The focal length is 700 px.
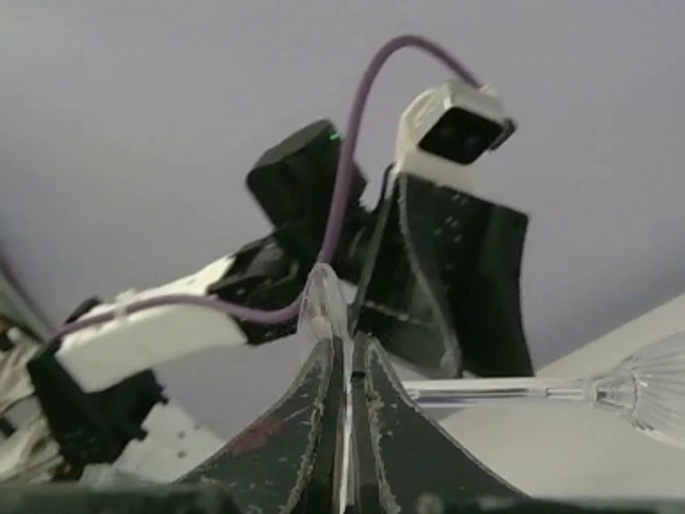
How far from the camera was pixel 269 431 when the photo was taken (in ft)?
0.306

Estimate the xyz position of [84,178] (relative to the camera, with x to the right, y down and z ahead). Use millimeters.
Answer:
(-312, -95, 856)

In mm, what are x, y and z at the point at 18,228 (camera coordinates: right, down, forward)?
(-400, -35, 875)

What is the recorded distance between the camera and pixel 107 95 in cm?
82.0

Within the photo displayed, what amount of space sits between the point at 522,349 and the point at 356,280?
127 millimetres

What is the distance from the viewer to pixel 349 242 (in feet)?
1.498

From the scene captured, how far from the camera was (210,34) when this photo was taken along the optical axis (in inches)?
31.61

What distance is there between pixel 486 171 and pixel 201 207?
14.36 inches

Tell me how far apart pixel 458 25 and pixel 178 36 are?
325 millimetres

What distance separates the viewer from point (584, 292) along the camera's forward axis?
3.194 ft

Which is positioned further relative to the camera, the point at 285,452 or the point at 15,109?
the point at 15,109

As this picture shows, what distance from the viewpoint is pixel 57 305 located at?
0.917 meters

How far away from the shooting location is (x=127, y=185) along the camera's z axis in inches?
34.00

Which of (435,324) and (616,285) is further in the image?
(616,285)

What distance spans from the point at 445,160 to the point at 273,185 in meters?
0.118

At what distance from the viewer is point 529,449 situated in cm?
83.3

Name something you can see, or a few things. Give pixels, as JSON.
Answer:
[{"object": "stem", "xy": [493, 392]}]

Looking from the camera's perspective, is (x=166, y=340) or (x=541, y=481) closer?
(x=166, y=340)
